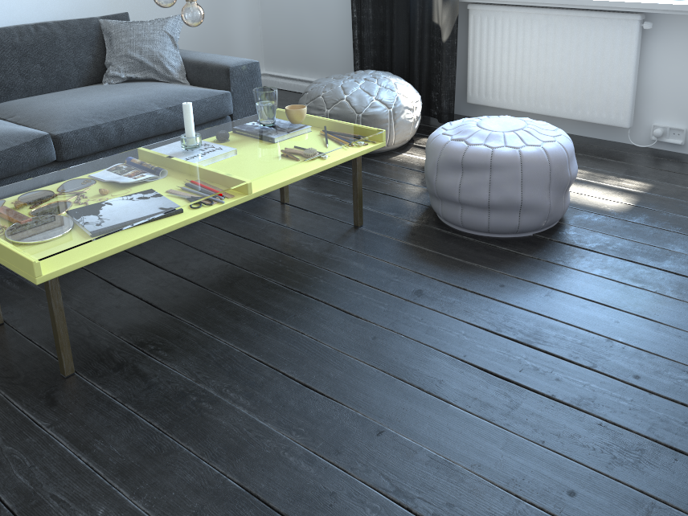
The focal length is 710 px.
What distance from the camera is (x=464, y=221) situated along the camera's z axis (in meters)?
2.74

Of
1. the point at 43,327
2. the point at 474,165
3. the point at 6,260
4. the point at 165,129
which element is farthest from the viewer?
the point at 165,129

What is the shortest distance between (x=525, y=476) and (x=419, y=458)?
9.3 inches

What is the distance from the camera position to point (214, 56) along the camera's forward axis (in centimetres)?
377

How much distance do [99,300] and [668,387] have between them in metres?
1.75

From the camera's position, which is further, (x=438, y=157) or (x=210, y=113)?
(x=210, y=113)

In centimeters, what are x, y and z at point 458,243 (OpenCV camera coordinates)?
(44, -5, 270)

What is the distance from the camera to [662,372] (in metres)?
1.94

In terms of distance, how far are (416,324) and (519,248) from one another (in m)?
0.66

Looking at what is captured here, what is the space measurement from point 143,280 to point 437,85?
2301mm

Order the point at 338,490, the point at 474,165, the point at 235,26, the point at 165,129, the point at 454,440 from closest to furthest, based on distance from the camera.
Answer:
1. the point at 338,490
2. the point at 454,440
3. the point at 474,165
4. the point at 165,129
5. the point at 235,26

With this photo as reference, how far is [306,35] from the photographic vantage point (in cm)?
483

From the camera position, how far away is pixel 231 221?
2.96 meters

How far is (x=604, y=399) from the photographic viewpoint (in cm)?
186

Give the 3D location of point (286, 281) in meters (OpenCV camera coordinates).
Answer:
(-0.20, 0.08, 2.48)

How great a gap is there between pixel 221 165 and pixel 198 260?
871cm

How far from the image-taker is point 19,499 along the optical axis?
1644 mm

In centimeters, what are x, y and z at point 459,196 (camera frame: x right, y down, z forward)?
(44, -23, 269)

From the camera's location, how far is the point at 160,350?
2136 millimetres

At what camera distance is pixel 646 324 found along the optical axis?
2.15 meters

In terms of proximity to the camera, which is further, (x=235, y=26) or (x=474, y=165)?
(x=235, y=26)

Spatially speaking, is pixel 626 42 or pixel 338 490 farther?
pixel 626 42

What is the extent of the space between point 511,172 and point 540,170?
11cm
